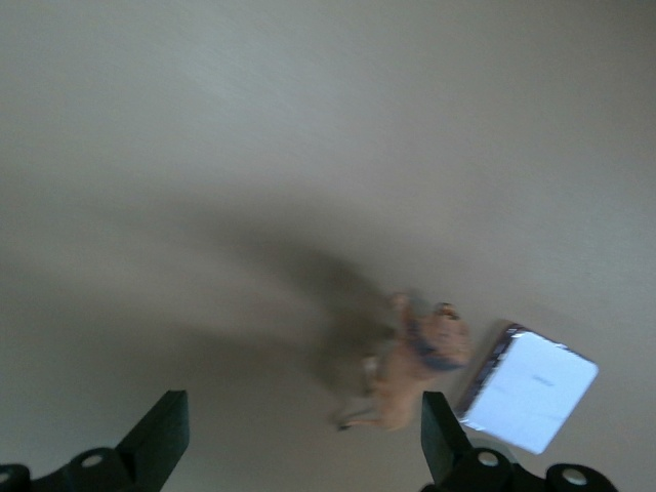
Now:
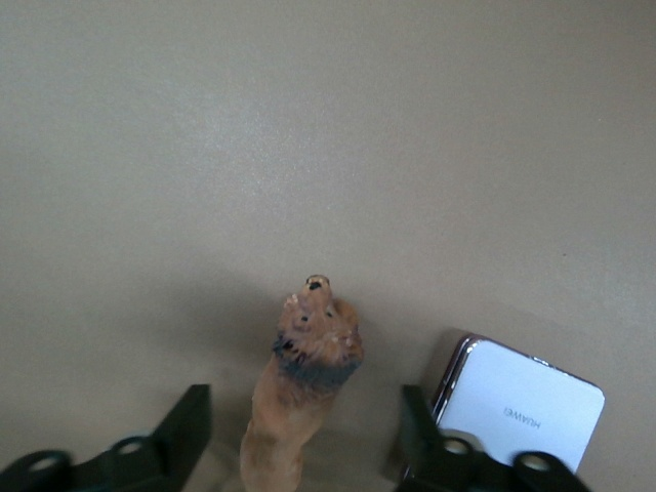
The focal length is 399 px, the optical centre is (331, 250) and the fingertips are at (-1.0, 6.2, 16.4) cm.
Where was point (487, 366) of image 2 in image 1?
[525, 348]
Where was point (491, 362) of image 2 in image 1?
[528, 346]
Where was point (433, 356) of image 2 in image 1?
[487, 335]
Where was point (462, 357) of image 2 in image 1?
[511, 341]
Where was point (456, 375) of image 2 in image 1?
[505, 353]
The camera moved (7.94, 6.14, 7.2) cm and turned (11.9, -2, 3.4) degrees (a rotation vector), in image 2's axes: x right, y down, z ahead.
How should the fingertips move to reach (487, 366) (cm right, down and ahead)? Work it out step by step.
Same point in image 1: (525, 348)
Lens distortion: small
Without the rotation = (525, 348) rotated by (-11.9, 2, -3.4) degrees = (567, 431)
Shift in x = 567 - 487 = 80 px
Pixels from centre = 567 - 331 = 236 px
Depth = (focal length · move right - pixels from centre · move ahead) / shift = (399 · 7.94 - 236 · 7.2) / 80 = (3168.06 - 1699.2) / 80 = 1468.86 / 80 = 18.4 cm
Right of the camera = (x - centre x) · depth / focal length = (487 - 331) · 18.4 / 399 = 7.2 cm
Down from the camera = (y - centre y) · depth / focal length = (366 - 250) · 18.4 / 399 = 5.3 cm
Offset = (right, down, depth) - fingertips = (7.2, 5.3, 18.4) - (-1.0, 6.2, 16.4) = (8.2, -0.9, 2.0) cm
Between the fingers? no
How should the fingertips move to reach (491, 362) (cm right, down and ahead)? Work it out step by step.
Same point in image 1: (528, 346)
Lens distortion: small
Without the rotation = (528, 346) rotated by (-11.9, 2, -3.4) degrees = (570, 429)
Shift in x = 570 - 491 = 79 px
Pixels from centre = 570 - 331 = 239 px
Depth = (focal length · move right - pixels from centre · move ahead) / shift = (399 · 7.94 - 239 · 7.2) / 79 = (3168.06 - 1720.8) / 79 = 1447.26 / 79 = 18.3 cm
Right of the camera = (x - centre x) · depth / focal length = (491 - 331) · 18.3 / 399 = 7.3 cm
Down from the camera = (y - centre y) · depth / focal length = (362 - 250) · 18.3 / 399 = 5.1 cm
Offset = (right, down, depth) - fingertips = (7.3, 5.1, 18.3) - (-1.0, 6.2, 16.4) = (8.3, -1.1, 1.9) cm
Between the fingers? no
